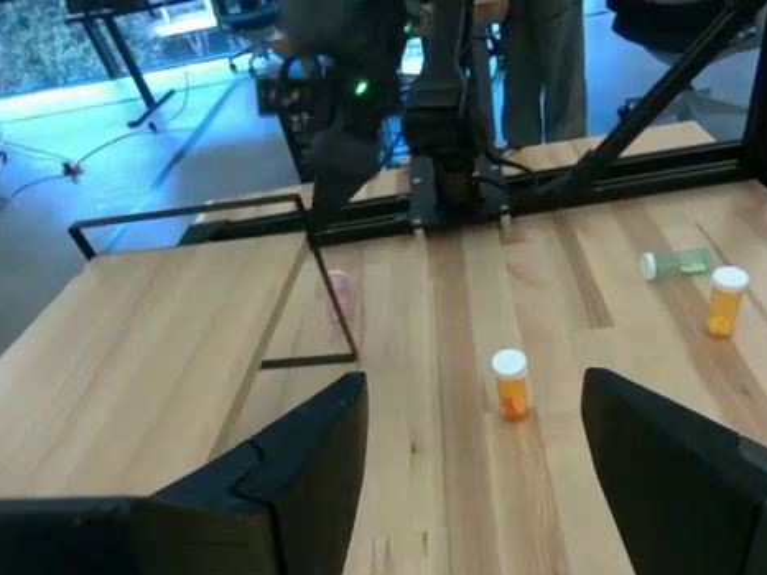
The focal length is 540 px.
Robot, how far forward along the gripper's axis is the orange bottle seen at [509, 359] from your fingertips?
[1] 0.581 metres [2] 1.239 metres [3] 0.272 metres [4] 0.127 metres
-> 3
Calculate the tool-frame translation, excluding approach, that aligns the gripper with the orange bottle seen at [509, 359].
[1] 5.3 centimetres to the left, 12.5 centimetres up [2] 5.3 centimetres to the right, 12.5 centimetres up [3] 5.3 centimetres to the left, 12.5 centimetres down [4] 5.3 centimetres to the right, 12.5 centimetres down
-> 4
